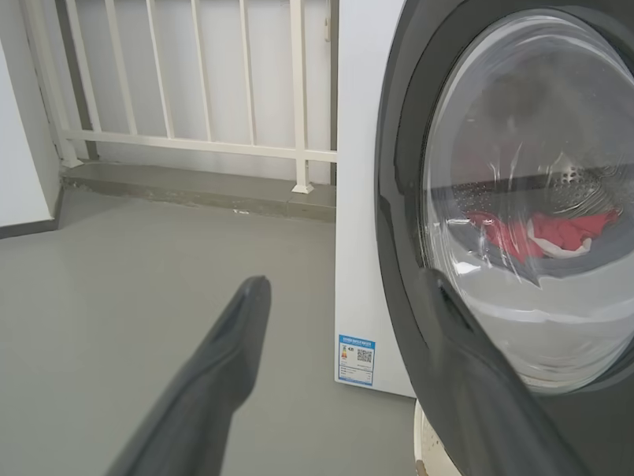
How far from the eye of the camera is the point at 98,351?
2.615ft

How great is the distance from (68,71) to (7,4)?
1.030 feet

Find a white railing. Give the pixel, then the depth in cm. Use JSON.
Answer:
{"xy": [200, 57], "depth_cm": 116.1}

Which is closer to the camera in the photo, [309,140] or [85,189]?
[309,140]

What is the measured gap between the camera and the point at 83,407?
2.241ft

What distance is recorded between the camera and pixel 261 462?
0.593 metres

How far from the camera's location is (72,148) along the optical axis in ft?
4.858

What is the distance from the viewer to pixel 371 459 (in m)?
0.590

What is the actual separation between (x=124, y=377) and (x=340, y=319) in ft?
1.358

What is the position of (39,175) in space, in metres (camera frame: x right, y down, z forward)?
(-0.782, -0.178, 1.140)

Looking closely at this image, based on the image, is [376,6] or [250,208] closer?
[376,6]

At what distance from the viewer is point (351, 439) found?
61.7 cm

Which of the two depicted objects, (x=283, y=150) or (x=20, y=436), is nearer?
(x=20, y=436)

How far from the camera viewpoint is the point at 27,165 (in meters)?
1.092

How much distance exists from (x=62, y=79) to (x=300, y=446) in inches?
56.05

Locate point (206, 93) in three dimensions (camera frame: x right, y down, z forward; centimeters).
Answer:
(-34.7, -45.6, 122.6)

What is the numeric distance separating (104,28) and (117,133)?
34.0cm

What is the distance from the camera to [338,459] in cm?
59.2
